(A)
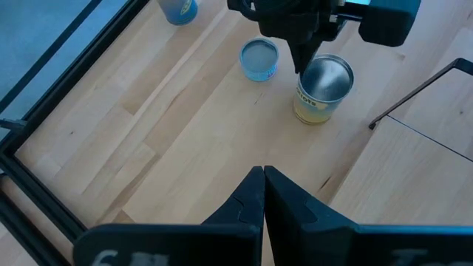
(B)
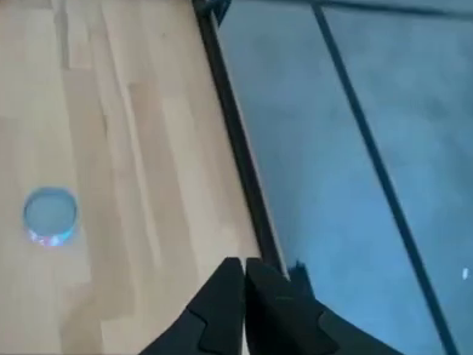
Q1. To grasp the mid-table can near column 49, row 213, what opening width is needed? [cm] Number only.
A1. 6.2

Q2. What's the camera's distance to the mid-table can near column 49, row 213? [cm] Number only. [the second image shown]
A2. 47.9

